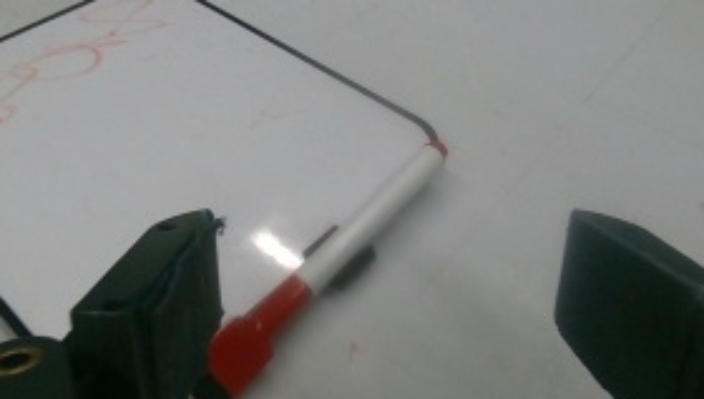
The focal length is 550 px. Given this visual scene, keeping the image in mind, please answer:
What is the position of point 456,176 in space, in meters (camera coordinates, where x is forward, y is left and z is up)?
(0.213, -0.040, 0.008)

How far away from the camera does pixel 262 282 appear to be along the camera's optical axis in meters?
0.176

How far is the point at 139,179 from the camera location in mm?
205

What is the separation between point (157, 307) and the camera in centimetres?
7.1

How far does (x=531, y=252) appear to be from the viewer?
190 mm

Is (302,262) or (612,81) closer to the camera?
(302,262)

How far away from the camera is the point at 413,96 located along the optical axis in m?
0.246

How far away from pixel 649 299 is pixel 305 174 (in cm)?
14.5

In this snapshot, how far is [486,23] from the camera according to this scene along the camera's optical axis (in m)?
0.285

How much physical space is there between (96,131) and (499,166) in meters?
0.162

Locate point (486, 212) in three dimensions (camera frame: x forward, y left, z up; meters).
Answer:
(0.202, -0.049, -0.005)

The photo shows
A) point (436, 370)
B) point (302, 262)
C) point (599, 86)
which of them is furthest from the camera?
point (599, 86)

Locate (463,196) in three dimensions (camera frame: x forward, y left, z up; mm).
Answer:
(207, -42, 1)

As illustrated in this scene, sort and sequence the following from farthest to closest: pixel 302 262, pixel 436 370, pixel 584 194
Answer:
pixel 584 194 > pixel 302 262 > pixel 436 370

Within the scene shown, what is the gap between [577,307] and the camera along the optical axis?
9.6 cm

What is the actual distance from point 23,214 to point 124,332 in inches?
6.14

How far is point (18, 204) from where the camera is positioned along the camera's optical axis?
196mm

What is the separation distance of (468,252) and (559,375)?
5.0cm

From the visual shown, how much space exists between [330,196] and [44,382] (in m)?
0.144

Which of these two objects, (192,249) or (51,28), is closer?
(192,249)

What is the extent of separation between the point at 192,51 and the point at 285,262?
130 mm

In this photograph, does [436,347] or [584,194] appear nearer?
[436,347]

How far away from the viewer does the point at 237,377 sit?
15.0 centimetres
